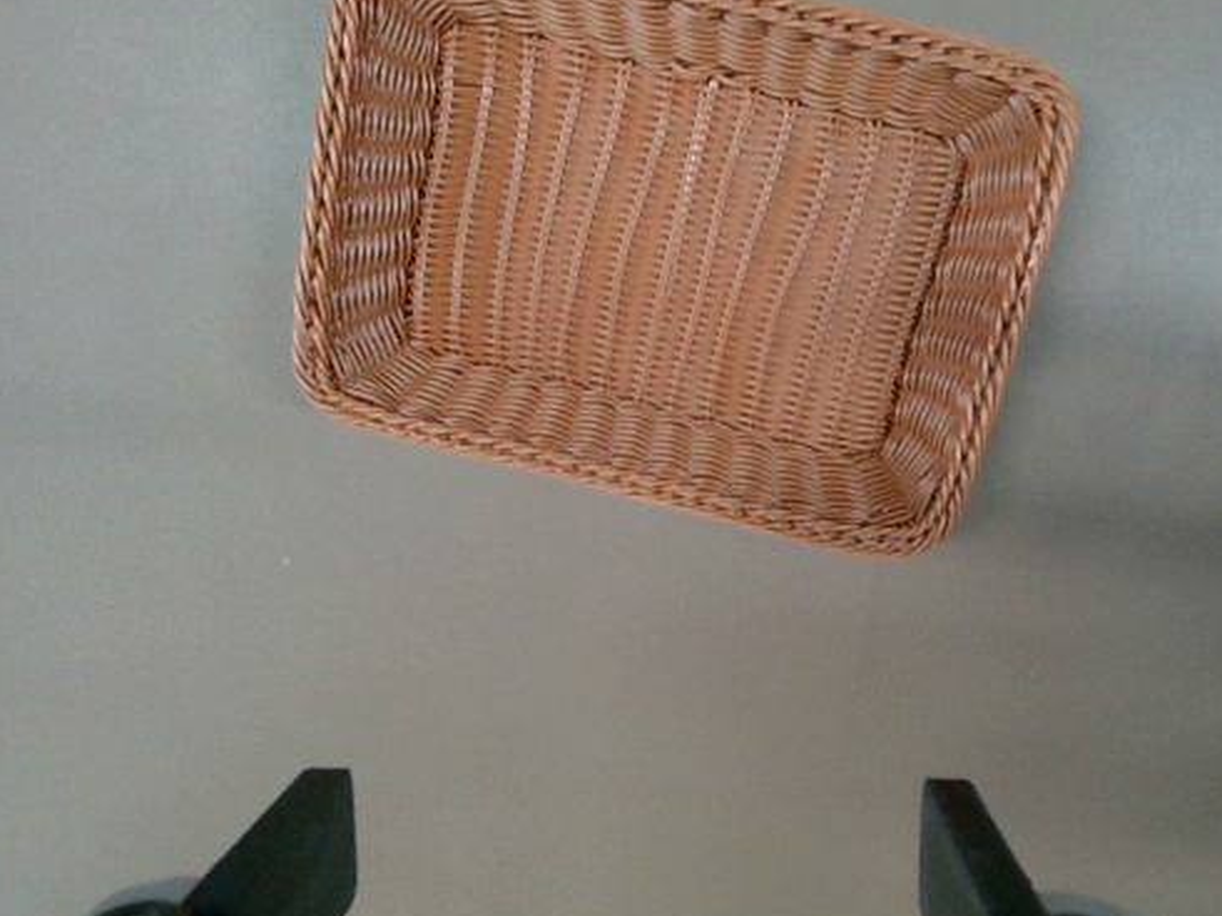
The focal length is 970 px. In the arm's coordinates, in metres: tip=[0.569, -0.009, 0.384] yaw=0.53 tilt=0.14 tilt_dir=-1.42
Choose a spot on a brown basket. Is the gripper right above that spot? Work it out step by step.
Brown basket: pixel (673, 232)
Where the gripper would land: (716, 429)
Error right in the image ≈ -0.021 m
Error up in the image ≈ 0.105 m
Image right, in the arm's axes = (cos(yaw), sin(yaw)) = (cos(0.53), sin(0.53)) = (0.863, 0.506)
Image up, in the arm's axes = (-sin(yaw), cos(yaw)) = (-0.506, 0.863)
Move = error right × image right + error up × image up = -0.021 × (0.863, 0.506) + 0.105 × (-0.506, 0.863) = (-0.071, 0.080) m
New position = tip + move = (0.569, -0.009) + (-0.071, 0.080) = (0.498, 0.071) m
Length of the move = √((-0.071)² + 0.080²) = 0.107 m
Lined up (within 0.02 m)? 0.107 ≥ 0.02, so no
